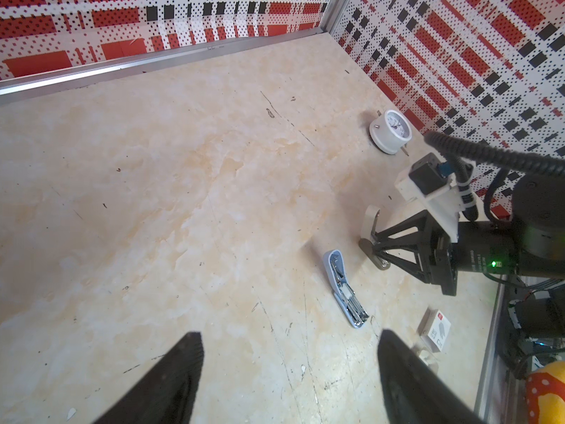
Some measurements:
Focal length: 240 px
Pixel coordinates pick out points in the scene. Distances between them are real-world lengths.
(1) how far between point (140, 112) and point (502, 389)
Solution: 0.708 m
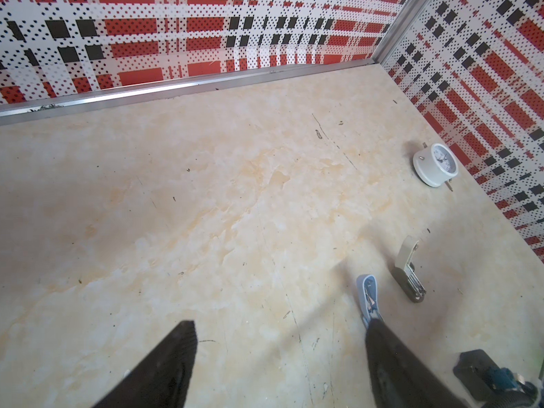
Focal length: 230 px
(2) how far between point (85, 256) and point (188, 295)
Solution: 0.120 m
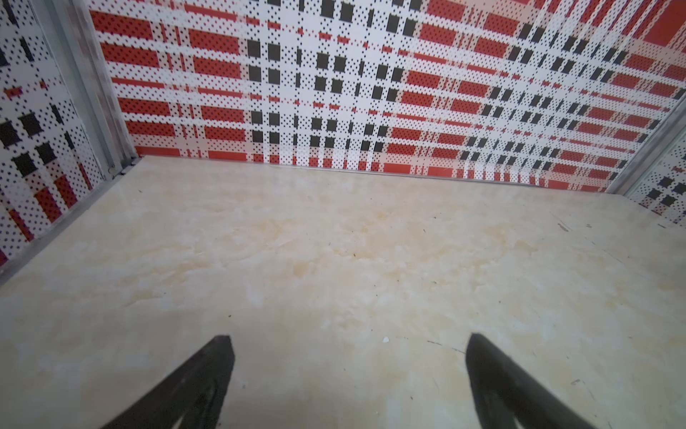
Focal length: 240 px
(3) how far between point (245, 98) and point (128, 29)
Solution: 0.168 m
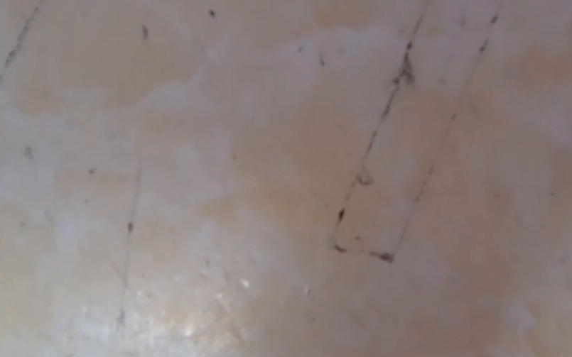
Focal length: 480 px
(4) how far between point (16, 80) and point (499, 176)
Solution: 0.090 m
